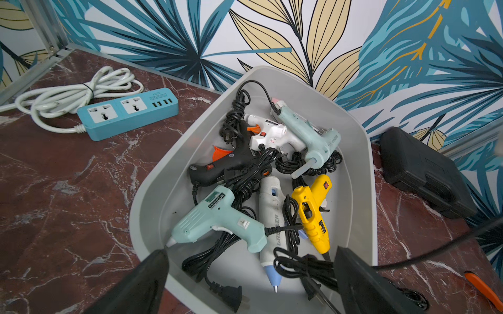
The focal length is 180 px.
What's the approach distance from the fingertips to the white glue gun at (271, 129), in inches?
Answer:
11.3 inches
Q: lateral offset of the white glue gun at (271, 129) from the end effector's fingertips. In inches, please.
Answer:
Right by 1.7 inches
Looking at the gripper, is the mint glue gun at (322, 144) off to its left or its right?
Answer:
Right
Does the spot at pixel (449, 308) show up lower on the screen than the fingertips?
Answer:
Yes
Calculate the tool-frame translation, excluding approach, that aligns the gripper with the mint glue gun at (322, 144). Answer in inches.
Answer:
Right by 5.9 inches, down by 2.3 inches
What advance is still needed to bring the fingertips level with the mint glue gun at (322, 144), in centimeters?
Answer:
28.1 centimeters
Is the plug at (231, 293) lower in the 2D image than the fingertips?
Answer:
Yes
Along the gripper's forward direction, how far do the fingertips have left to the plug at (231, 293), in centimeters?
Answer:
7.0 centimeters
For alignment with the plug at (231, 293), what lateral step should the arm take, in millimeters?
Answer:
Left by 26 millimeters
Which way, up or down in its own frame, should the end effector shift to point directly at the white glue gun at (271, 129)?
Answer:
Down
